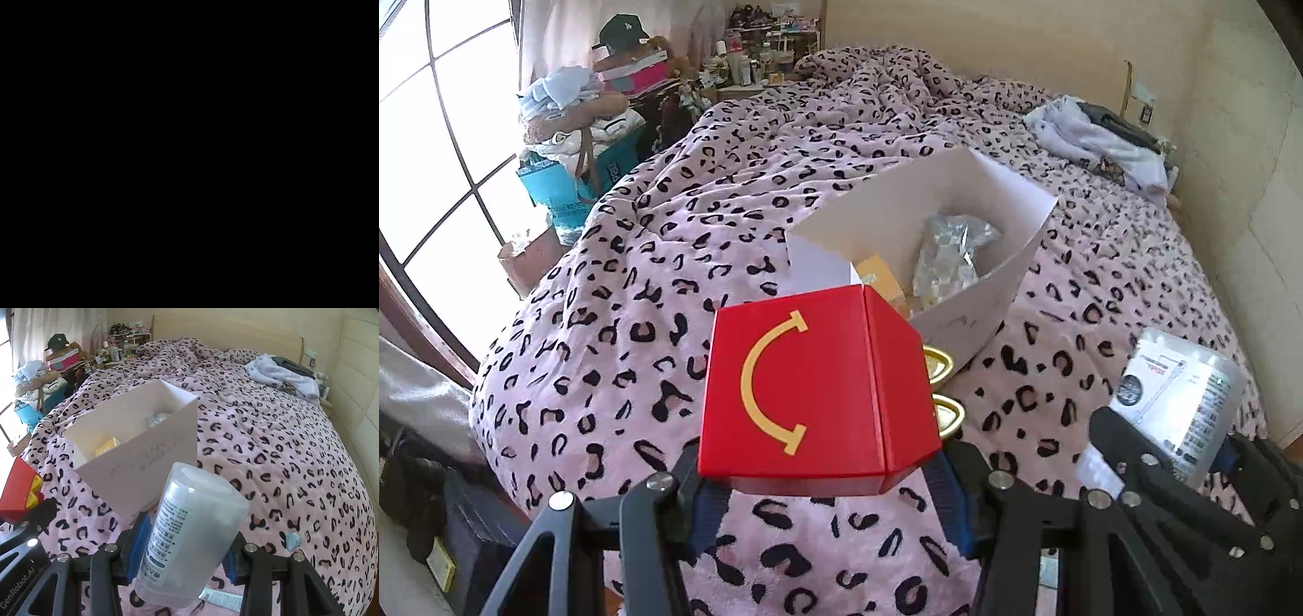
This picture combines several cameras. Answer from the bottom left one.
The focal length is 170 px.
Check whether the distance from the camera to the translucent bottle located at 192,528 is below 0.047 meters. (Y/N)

N.

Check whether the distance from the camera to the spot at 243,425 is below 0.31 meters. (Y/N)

N.

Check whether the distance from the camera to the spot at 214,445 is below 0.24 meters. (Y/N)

N.

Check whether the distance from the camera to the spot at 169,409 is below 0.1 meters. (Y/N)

N.

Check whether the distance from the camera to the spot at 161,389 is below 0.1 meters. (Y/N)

N.

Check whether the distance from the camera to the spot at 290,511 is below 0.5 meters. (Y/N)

Y.

